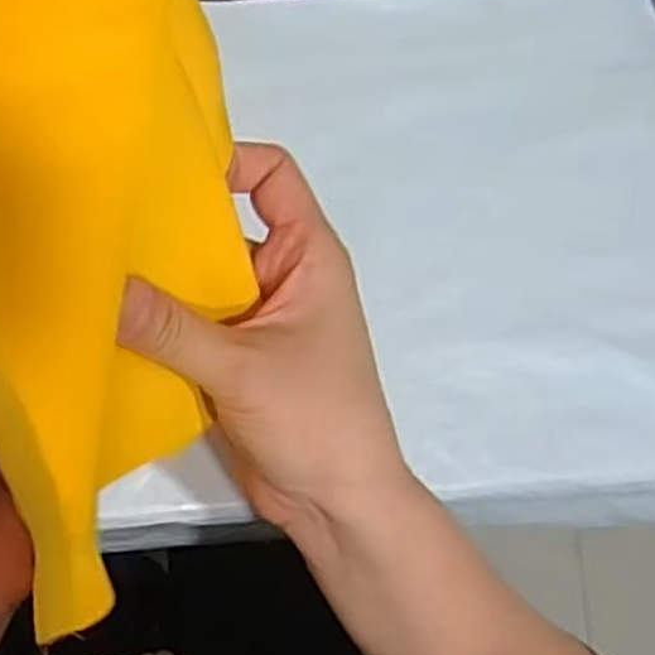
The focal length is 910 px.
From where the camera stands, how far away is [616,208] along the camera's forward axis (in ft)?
1.704

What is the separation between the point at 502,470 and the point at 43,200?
0.985ft

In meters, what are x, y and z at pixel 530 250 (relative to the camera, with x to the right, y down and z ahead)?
(0.101, -0.038, 0.496)

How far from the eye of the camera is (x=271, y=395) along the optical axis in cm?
28.3

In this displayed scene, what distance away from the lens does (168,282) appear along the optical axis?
291 mm

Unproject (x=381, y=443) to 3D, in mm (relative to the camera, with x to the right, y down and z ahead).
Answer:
(17, 40, 312)

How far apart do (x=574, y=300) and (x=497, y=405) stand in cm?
7.5

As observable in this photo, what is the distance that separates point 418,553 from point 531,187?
0.805 ft

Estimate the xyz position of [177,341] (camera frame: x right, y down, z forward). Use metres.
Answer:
(-0.047, 0.004, 0.280)

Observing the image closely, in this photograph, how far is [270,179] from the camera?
1.052 feet

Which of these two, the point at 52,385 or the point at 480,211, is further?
the point at 480,211

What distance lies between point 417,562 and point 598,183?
0.895 ft

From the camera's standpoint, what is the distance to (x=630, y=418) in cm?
49.1

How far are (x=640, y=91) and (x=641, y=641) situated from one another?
887 mm

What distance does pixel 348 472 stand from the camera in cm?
29.8

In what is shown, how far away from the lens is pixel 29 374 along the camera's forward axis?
208 millimetres

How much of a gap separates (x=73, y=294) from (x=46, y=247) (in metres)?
0.013

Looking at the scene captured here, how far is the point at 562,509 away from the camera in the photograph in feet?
1.740

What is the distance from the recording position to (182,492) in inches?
16.45
